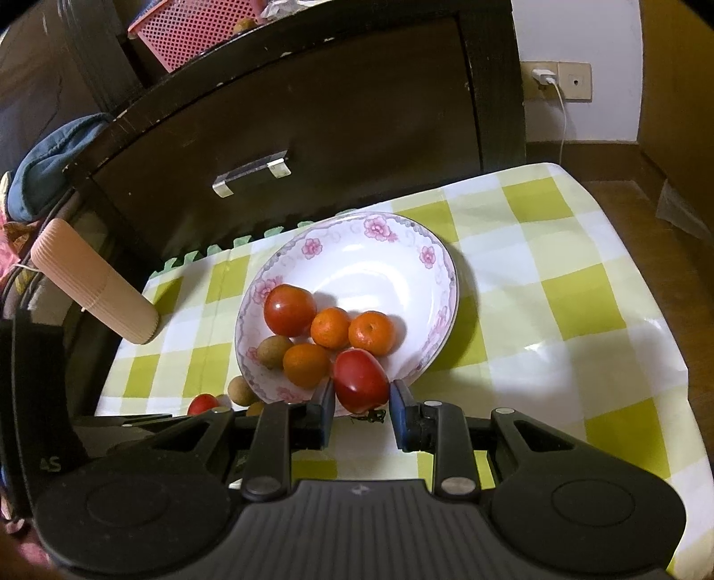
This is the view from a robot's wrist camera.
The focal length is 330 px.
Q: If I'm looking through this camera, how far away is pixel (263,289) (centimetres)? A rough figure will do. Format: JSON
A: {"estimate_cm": 30}
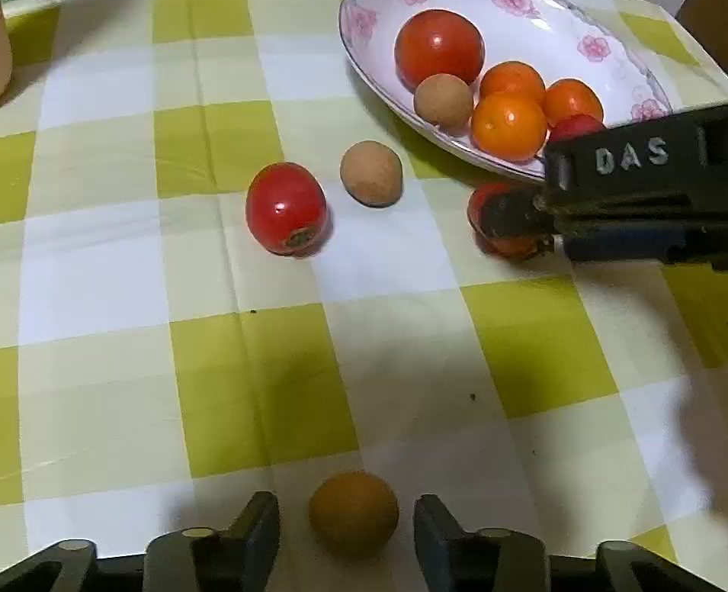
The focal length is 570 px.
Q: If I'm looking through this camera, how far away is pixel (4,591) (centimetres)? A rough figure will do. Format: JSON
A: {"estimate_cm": 7}
